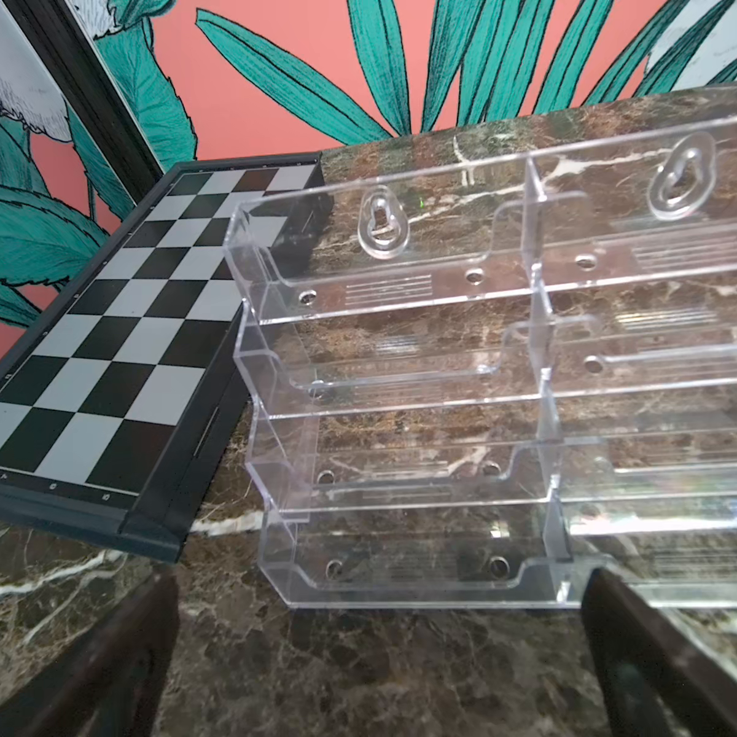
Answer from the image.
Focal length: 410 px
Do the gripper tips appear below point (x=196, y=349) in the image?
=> Yep.
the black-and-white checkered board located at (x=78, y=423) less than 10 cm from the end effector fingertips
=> Nope.
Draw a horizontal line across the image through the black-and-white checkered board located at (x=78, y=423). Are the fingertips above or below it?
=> Below.
